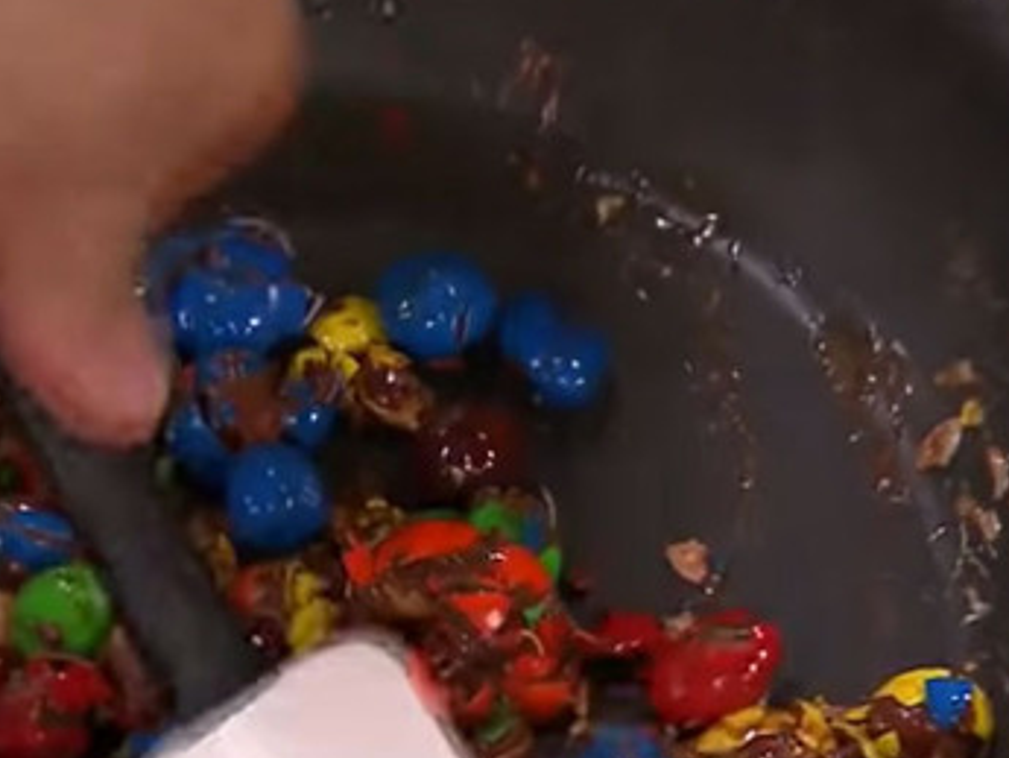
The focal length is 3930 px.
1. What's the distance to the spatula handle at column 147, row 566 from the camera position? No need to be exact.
approximately 17 inches
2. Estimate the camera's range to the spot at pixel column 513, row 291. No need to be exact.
approximately 19 inches
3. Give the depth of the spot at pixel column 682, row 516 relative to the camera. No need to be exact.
approximately 18 inches
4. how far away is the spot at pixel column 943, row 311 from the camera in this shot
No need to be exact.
approximately 18 inches
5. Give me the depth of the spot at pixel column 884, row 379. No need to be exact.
approximately 19 inches
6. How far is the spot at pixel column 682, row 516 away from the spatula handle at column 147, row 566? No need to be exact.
approximately 3 inches
